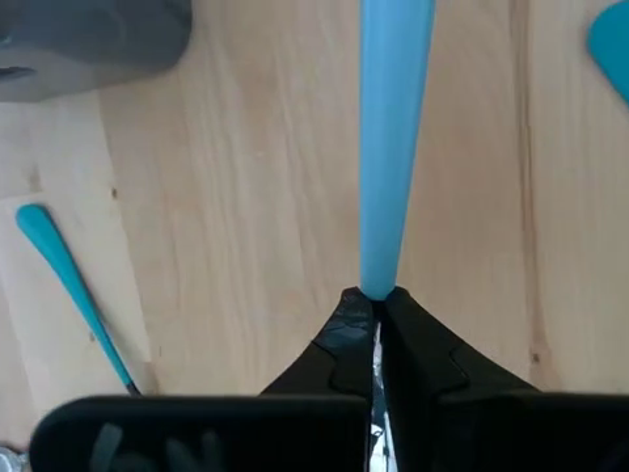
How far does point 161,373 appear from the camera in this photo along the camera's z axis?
0.226m

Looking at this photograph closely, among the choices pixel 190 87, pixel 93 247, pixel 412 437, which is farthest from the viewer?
pixel 93 247

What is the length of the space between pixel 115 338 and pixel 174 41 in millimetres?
154

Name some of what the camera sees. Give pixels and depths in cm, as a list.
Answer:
- light-blue handle (392,131): 9.0 cm

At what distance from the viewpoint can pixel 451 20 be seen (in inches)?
6.39

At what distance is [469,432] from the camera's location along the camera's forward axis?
4.6 centimetres

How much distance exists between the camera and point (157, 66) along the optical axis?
0.188m

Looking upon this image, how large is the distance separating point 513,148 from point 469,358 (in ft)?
0.400

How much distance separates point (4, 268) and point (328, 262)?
19.0cm

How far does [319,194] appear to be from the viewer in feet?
0.616

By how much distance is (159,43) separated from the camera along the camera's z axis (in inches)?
6.98

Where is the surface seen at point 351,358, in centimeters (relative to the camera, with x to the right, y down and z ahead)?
(0.6, 2.0, 6.8)

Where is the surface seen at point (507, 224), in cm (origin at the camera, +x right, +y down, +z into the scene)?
(7.8, -0.4, 16.9)

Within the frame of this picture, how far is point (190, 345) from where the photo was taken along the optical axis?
0.218 metres

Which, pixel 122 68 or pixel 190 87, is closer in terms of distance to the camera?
pixel 122 68

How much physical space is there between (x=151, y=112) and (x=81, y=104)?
40 mm

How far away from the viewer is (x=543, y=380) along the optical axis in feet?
0.573

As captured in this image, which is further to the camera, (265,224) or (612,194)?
(265,224)
